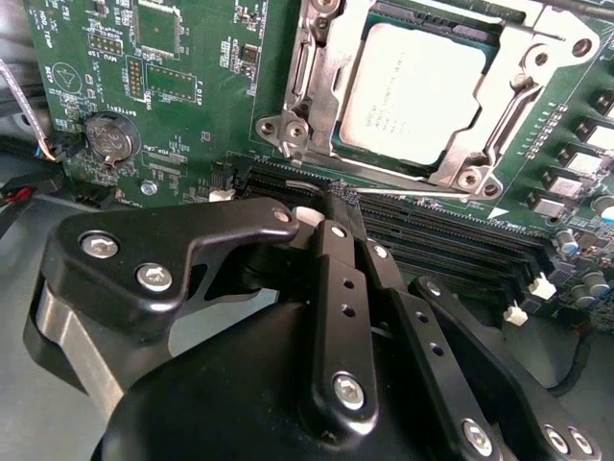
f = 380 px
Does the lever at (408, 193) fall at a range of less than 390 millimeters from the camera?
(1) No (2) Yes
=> 2
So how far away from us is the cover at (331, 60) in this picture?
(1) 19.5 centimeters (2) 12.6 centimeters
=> 2
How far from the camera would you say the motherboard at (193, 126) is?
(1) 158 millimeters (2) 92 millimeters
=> 1
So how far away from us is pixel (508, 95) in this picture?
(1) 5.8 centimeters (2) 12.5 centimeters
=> 2
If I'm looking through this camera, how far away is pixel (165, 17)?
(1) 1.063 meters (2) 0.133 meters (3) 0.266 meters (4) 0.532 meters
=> 2
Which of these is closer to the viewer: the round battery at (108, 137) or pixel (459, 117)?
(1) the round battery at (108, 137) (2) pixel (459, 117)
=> 2
